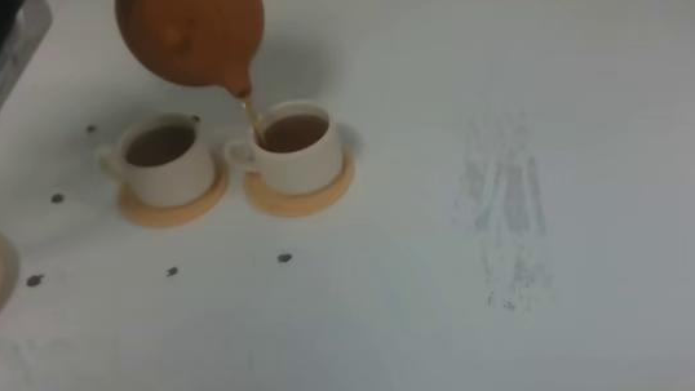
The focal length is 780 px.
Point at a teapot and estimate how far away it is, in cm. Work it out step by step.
Position in the image: (190, 8)
Edge pixels: (116, 18), (264, 18)
Size in pixels = 264 - 116 = 148 px
Real size ≈ 7.8 cm
Distance from the camera = focal length × real size / size in pixels = 780 × 7.8 / 148 = 41.1 cm
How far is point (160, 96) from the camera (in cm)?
60.8
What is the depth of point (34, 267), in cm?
50.3
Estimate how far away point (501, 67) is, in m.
0.572
